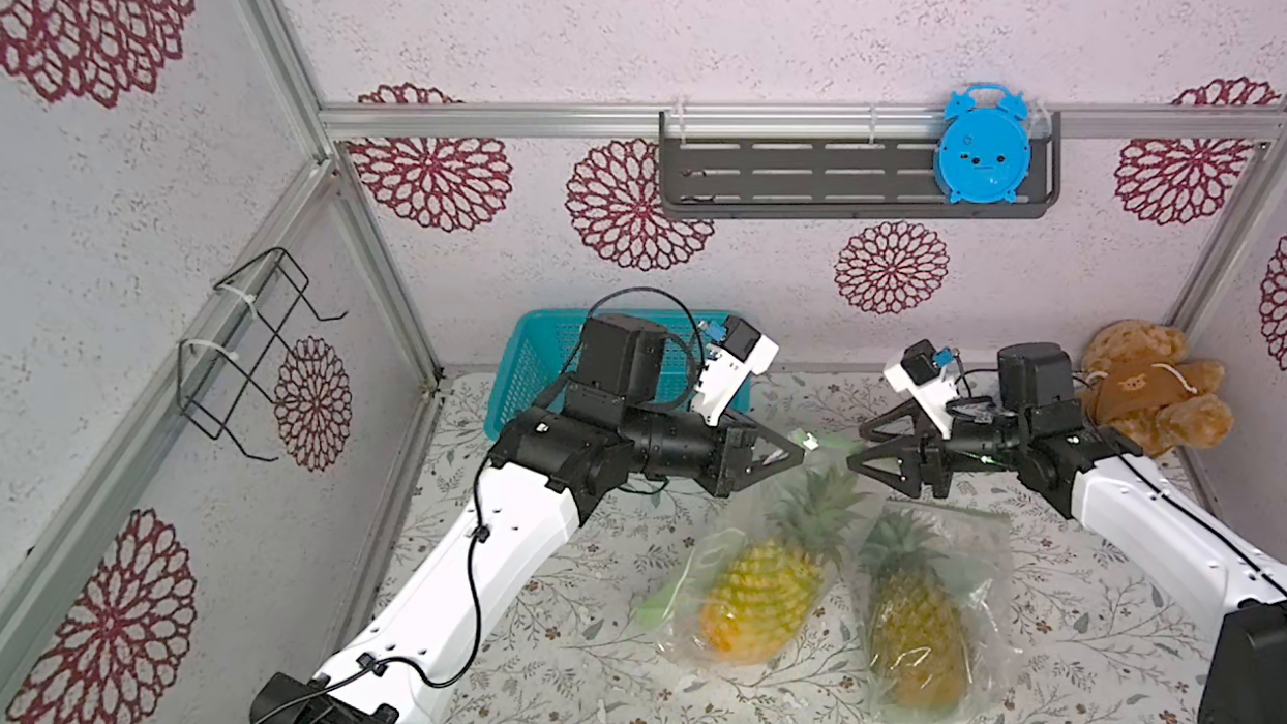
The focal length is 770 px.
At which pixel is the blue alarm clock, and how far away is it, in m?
(982, 149), 0.904 m
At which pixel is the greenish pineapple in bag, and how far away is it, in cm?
(919, 611), 85.6 cm
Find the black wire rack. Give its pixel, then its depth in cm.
(228, 367), 76.4 cm
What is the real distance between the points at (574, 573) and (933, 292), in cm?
67.6
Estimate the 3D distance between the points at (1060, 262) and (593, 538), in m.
0.78
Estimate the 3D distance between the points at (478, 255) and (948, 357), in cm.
73.4
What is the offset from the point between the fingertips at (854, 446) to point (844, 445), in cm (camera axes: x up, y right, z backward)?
0.1, -1.2, 2.1
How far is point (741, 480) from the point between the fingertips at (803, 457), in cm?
7.4
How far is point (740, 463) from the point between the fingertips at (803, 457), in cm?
9.4
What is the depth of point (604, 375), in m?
0.58
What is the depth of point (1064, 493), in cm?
65.1
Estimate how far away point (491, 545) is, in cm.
49.0
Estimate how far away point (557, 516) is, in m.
0.52
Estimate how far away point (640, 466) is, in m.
0.63
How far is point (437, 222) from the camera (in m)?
1.07
